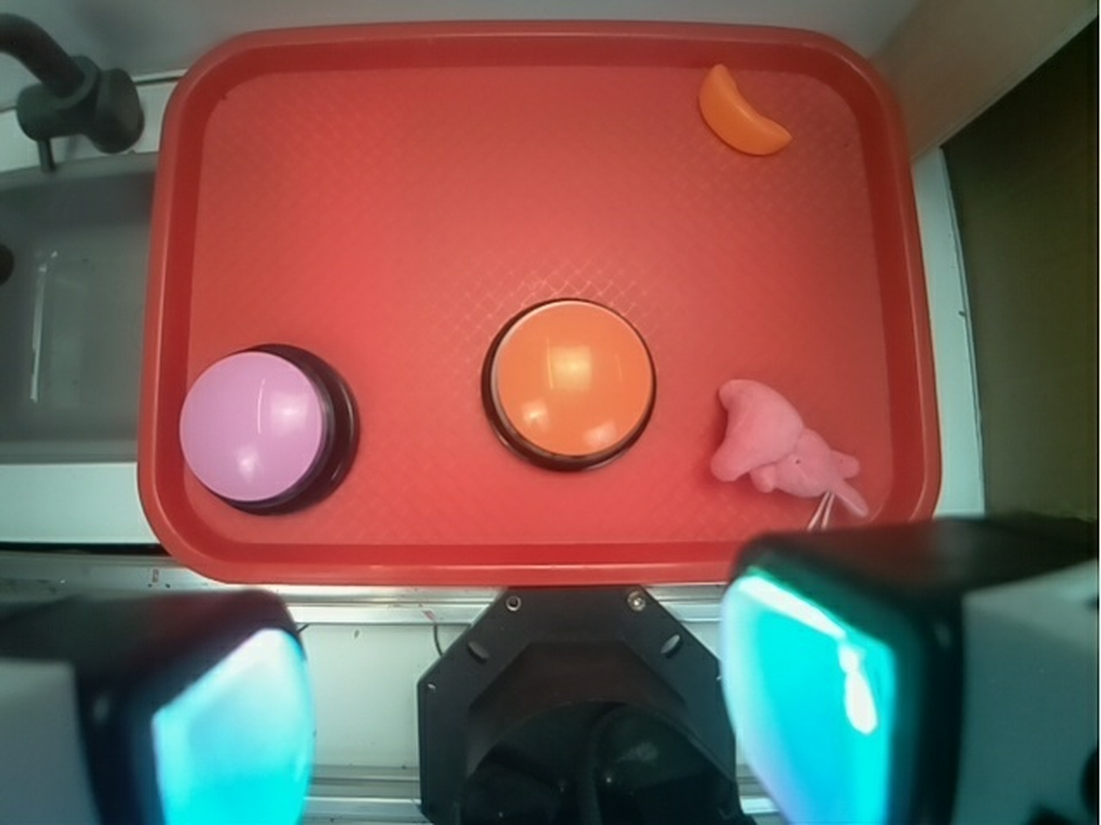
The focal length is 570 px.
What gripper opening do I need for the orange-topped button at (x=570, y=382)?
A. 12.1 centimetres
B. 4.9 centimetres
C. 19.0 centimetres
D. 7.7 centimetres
D
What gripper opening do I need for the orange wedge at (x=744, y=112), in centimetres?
2.3 centimetres.
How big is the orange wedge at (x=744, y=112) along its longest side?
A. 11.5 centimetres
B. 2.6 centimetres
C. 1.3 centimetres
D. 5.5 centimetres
D
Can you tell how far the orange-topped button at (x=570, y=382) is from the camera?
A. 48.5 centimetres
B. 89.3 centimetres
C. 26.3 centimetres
C
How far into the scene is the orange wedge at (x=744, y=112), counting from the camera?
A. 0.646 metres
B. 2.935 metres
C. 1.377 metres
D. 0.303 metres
D
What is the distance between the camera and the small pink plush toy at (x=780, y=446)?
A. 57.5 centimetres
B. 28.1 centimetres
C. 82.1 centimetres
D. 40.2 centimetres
B
